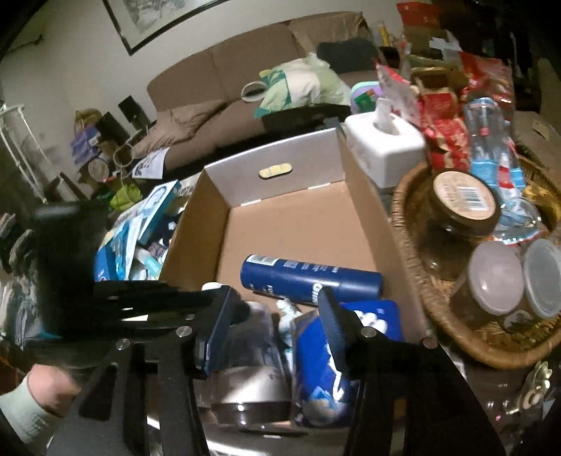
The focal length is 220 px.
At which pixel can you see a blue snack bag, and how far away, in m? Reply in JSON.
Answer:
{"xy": [323, 367], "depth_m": 0.124}

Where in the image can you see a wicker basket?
[410,245]

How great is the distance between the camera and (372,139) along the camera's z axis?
0.297 m

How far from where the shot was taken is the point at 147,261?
37.8 cm

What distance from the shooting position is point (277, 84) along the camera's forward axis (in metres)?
0.798

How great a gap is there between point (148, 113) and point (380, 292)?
2.038m

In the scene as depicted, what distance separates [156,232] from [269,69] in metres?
1.327

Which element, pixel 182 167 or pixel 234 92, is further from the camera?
pixel 234 92

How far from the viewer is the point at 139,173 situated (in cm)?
108.9

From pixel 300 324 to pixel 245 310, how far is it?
0.147 ft

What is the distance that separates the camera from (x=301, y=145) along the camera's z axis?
1.116 feet

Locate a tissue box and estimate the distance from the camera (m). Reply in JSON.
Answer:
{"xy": [382, 151], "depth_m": 0.276}

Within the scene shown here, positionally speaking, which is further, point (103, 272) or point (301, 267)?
point (103, 272)

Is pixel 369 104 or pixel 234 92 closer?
pixel 369 104

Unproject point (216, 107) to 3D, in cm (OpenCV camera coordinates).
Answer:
(-37.9, -81.3, 119.7)

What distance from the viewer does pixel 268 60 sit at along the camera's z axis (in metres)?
1.115

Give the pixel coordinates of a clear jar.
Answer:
(245, 367)

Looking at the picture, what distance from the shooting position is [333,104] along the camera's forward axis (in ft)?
2.648

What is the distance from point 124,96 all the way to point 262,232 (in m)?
1.955

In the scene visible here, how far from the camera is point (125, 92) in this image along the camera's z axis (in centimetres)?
122.9

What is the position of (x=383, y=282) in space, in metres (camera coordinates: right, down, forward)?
(0.121, 0.055, 0.215)
